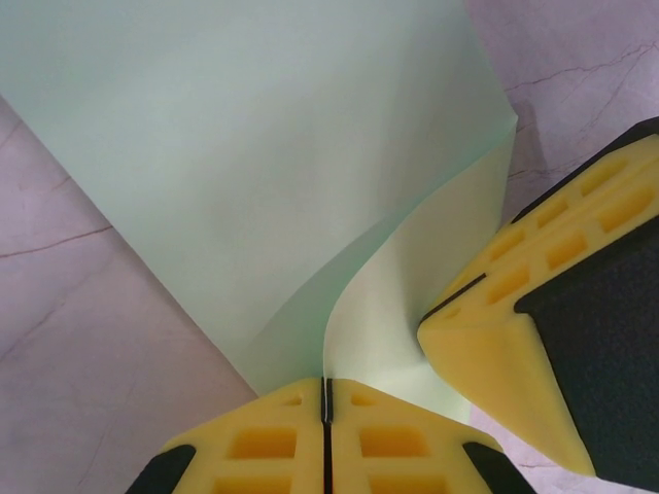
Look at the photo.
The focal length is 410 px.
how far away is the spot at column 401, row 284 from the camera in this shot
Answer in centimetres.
10.0 cm.

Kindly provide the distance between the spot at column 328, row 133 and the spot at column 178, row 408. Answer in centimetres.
6.6 cm.

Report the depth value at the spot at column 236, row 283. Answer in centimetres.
8.4 cm.

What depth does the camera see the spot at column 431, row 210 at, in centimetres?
10.1 cm.

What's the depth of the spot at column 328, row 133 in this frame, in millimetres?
89 mm.

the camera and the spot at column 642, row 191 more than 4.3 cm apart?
Yes.

